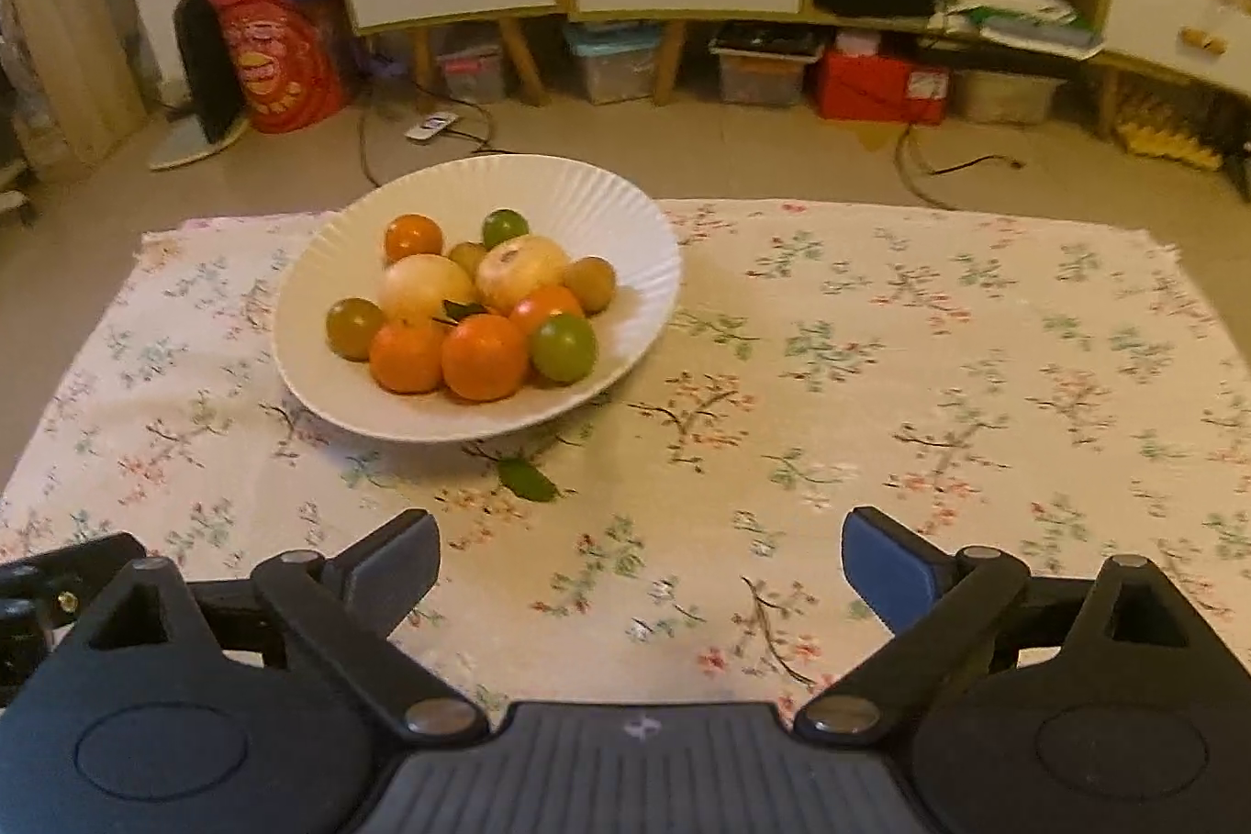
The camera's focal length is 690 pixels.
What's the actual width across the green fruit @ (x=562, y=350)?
Maybe 2.8 cm.
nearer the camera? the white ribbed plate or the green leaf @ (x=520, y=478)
It looks like the green leaf is nearer.
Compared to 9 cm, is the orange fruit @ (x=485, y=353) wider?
no
